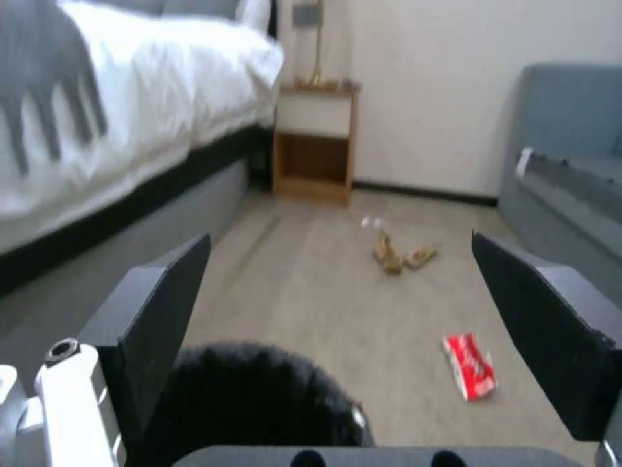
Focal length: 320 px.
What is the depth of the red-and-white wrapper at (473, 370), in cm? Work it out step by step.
True size ~ 14.2 cm
Edge pixels: (460, 335), (483, 396)
Size in pixels = sqrt((483 - 460)**2 + (396 - 335)**2) = 65 px
Distance from the camera = focal length * true size / size in pixels = 320 * 14.2 / 65 = 69.9 cm
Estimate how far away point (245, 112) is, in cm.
128.4
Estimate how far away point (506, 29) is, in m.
1.58
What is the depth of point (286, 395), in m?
0.32
